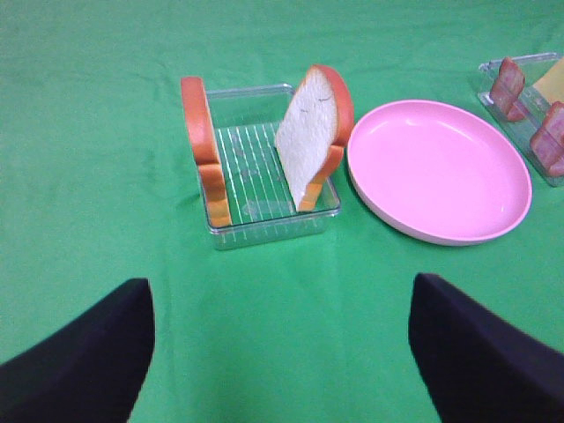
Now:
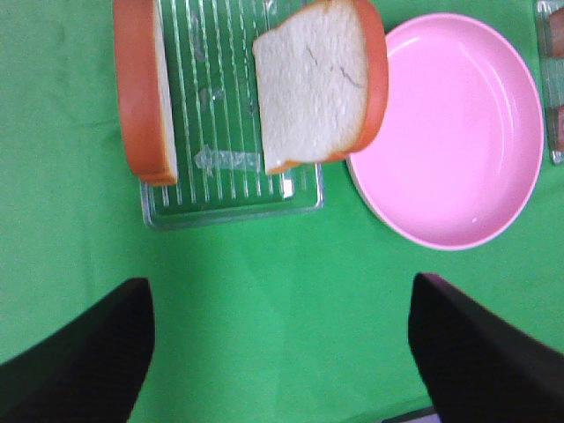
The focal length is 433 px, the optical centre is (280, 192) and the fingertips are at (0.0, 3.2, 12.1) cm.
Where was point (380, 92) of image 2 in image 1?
[342, 94]
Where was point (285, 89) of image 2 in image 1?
[295, 145]
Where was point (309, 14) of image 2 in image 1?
[297, 93]
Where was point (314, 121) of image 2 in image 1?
[314, 142]
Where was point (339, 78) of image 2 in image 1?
[319, 105]
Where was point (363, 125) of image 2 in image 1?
[338, 114]
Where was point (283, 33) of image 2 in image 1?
[287, 116]
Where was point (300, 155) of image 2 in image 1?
[312, 171]
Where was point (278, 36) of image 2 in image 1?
[285, 121]
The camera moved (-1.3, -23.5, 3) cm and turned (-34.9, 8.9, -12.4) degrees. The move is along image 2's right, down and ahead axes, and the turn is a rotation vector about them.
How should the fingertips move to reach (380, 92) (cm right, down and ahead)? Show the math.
Same point in image 1: (342, 94)
Lens distortion: small
Without the rotation = (342, 94) rotated by (34.9, -8.9, 12.4) degrees = (349, -256)
Shift in y = -256 - 92 = -348 px
Pixels from centre = -256 - 192 = -448 px
Depth = (focal length · move down - pixels from centre · move ahead) / shift = (433 · (-23.5) - (-448) · 3) / (-348) = (-10175.5 - (-1344)) / (-348) = -8831.5 / (-348) = 25.4 cm
Right of the camera = (x - centre x) · depth / focal length = (380 - 280) · 25.4 / 433 = 5.9 cm
Down from the camera = (y - centre y) · depth / focal length = (92 - 192) · 25.4 / 433 = -5.9 cm
From the fingertips = (right, down, depth) - fingertips = (5.9, -5.9, 25.4) - (0.0, 3.2, 12.1) = (5.9, -9.1, 13.3) cm
Between the fingers? no
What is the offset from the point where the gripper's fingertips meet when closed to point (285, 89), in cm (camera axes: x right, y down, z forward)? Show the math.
Same point in image 1: (295, 145)
Lens distortion: small
Without the rotation = (295, 145) rotated by (34.9, -8.9, 12.4) degrees = (268, -187)
Shift in y = -187 - 89 = -276 px
Pixels from centre = -187 - 192 = -379 px
Depth = (focal length · move down - pixels from centre · move ahead) / shift = (433 · (-23.5) - (-379) · 3) / (-276) = (-10175.5 - (-1137)) / (-276) = -9038.5 / (-276) = 32.7 cm
Right of the camera = (x - centre x) · depth / focal length = (285 - 280) · 32.7 / 433 = 0.4 cm
Down from the camera = (y - centre y) · depth / focal length = (89 - 192) · 32.7 / 433 = -7.8 cm
From the fingertips = (right, down, depth) - fingertips = (0.4, -7.8, 32.7) - (0.0, 3.2, 12.1) = (0.4, -11.0, 20.6) cm
Between the fingers? no
